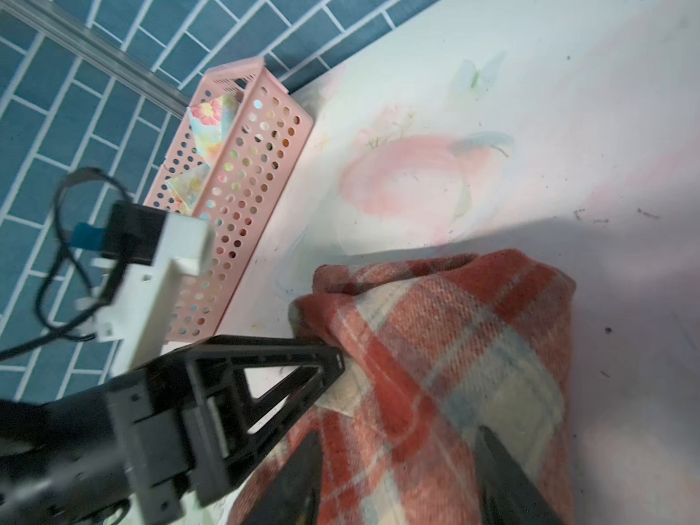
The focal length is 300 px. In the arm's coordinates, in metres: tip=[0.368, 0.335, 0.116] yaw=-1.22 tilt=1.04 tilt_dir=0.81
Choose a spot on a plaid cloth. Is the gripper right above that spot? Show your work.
Plaid cloth: pixel (444, 340)
Where the gripper would land: (452, 435)
Error right in the image ≈ 0.000 m
Error up in the image ≈ 0.037 m
Image right, in the arm's axes = (cos(yaw), sin(yaw)) = (cos(-1.22), sin(-1.22)) = (0.344, -0.939)
Image up, in the arm's axes = (-sin(yaw), cos(yaw)) = (0.939, 0.344)
Move = error right × image right + error up × image up = 0.000 × (0.344, -0.939) + 0.037 × (0.939, 0.344) = (0.035, 0.013) m
New position = tip + move = (0.368, 0.335) + (0.035, 0.013) = (0.403, 0.348) m
Distance to move = √(0.035² + 0.013²) = 0.037 m
Lined up (within 0.02 m)? 0.037 ≥ 0.02, so no
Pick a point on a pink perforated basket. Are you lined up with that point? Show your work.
Pink perforated basket: pixel (248, 182)
Where the gripper would land: (452, 435)
Error right in the image ≈ -0.243 m
Error up in the image ≈ 0.244 m
Image right, in the arm's axes = (cos(yaw), sin(yaw)) = (cos(-1.22), sin(-1.22)) = (0.344, -0.939)
Image up, in the arm's axes = (-sin(yaw), cos(yaw)) = (0.939, 0.344)
Move = error right × image right + error up × image up = -0.243 × (0.344, -0.939) + 0.244 × (0.939, 0.344) = (0.146, 0.312) m
New position = tip + move = (0.368, 0.335) + (0.146, 0.312) = (0.514, 0.647) m
Distance to move = √(0.146² + 0.312²) = 0.344 m
Lined up (within 0.02 m)? 0.344 ≥ 0.02, so no
